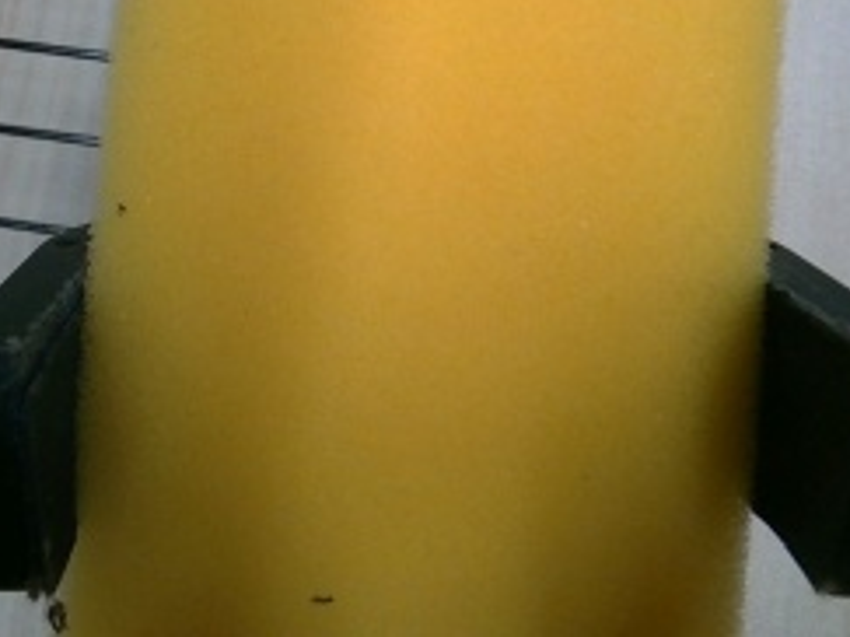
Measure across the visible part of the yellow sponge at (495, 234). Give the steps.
True size ~ 6.6 cm
Opposite edges: (103, 206), (762, 254)
Size in pixels = sqrt((762 - 103)**2 + (254 - 206)**2) = 661 px
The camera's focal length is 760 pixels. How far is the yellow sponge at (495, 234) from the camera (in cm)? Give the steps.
Distance = focal length * true size / size in pixels = 760 * 6.6 / 661 = 7.6 cm
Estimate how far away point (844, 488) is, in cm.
7.0
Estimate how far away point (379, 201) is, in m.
0.070
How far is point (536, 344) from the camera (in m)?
0.072
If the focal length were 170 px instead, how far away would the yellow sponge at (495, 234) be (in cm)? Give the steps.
Distance = focal length * true size / size in pixels = 170 * 6.6 / 661 = 1.7 cm
